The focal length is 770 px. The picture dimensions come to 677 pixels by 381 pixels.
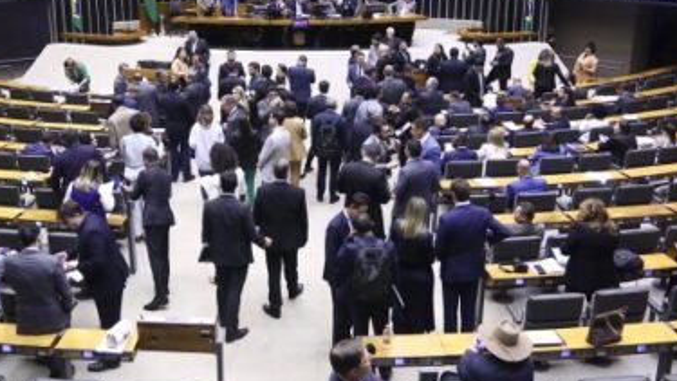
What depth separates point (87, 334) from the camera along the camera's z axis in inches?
212

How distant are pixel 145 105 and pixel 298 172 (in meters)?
2.76

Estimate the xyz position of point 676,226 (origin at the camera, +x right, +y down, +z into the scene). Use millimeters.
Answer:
(3128, 325, 7395)

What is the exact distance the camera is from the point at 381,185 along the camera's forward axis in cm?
682

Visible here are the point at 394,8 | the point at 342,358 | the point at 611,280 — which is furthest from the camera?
the point at 394,8

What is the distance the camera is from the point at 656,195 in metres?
8.82

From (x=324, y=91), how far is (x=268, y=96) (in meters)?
0.71

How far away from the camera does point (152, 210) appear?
6689mm

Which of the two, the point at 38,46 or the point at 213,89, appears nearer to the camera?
the point at 213,89

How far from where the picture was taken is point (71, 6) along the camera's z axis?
18963 mm

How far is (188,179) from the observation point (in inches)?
417

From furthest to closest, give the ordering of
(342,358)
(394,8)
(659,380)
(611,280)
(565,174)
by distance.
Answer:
(394,8) > (565,174) > (611,280) > (659,380) > (342,358)

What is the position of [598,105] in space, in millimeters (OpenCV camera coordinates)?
(3598, -1187, 10872)

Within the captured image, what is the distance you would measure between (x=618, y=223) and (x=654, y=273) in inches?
41.5

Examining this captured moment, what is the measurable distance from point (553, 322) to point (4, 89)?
1117cm

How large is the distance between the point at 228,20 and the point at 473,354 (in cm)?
1383

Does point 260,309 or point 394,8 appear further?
point 394,8

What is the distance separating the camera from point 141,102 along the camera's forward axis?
34.2ft

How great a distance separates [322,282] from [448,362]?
2.76 m

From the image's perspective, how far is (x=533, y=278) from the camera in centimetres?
640

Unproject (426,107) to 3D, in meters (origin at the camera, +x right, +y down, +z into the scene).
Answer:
(1.19, -1.12, 10.43)

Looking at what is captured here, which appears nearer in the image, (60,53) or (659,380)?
(659,380)

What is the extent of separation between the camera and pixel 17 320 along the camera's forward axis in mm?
5436
